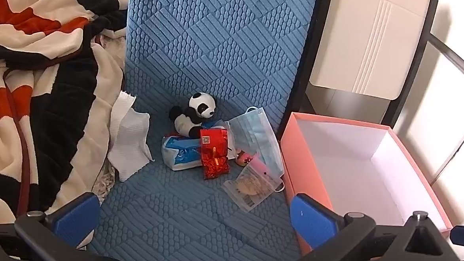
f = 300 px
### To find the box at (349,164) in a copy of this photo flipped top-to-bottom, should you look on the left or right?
Right

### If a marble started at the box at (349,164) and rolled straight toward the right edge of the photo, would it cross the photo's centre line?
No

